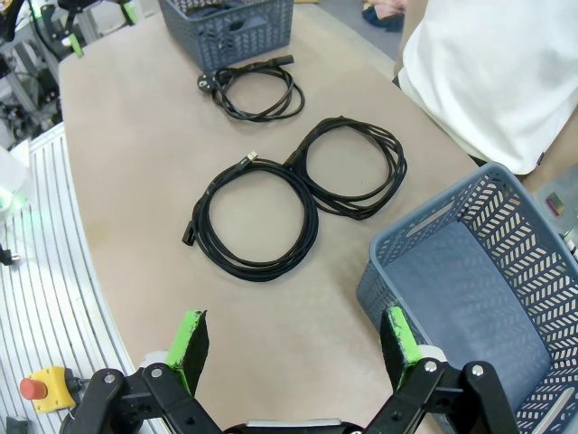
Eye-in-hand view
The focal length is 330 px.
**Estimate the true distance between pixel x=79, y=223 and pixel x=416, y=183. I need it in m. Roughly is fine.**
0.63 m

**Looking at this photo, what's the depth of pixel x=416, y=183? I need it in m. Roughly is fine.**
0.47 m

**Pixel x=460, y=174 from pixel x=559, y=108, distance? I need it in m. Roughly is fine.**
0.21 m

**With pixel x=514, y=17 as zero, what's the depth of pixel x=460, y=174? I need it in m. Roughly is fine.**
0.16 m

**Depth of pixel x=117, y=23 minus depth of pixel x=559, y=108? I need it in m. Roughly is fine.**
1.28 m

**Identify whichever of pixel x=247, y=157 and pixel x=79, y=223 lies farther from the camera.**
pixel x=79, y=223

